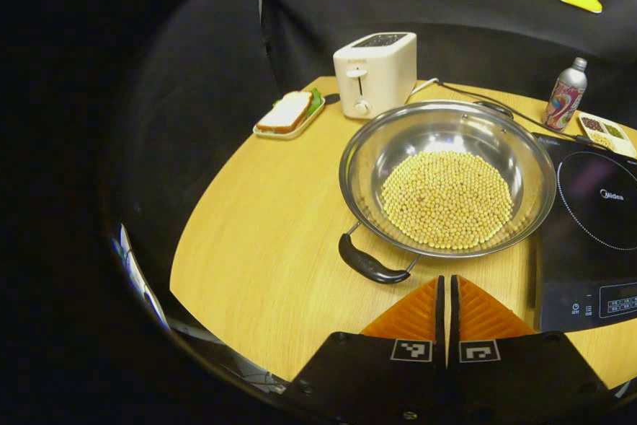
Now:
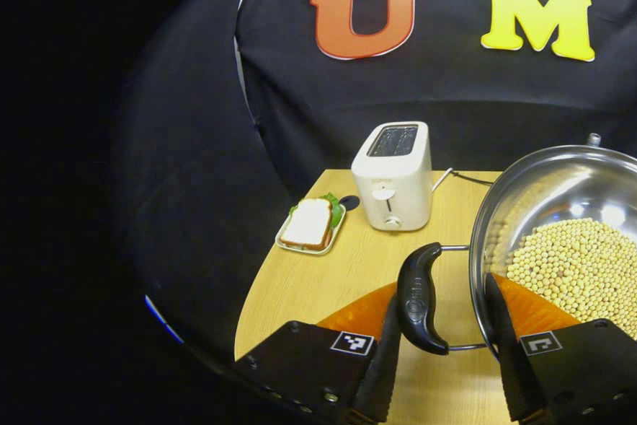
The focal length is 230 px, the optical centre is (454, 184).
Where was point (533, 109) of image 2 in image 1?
[529, 42]
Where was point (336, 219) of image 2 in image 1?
[313, 109]
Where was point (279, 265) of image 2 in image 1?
[250, 150]
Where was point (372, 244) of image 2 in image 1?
[339, 131]
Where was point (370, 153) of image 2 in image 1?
[354, 46]
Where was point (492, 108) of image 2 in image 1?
[487, 35]
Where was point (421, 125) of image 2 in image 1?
[410, 34]
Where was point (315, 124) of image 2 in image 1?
[317, 41]
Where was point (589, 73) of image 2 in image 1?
[594, 24]
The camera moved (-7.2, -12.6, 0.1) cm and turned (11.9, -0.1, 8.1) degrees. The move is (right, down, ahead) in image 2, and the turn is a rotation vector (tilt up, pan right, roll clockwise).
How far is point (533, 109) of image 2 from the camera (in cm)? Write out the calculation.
In image 1: (529, 42)
Lens distortion: too large to triangulate
Estimated depth: about 60.2 cm
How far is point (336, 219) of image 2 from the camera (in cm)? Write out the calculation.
In image 1: (313, 109)
Lens distortion: too large to triangulate
Estimated depth: about 40.8 cm
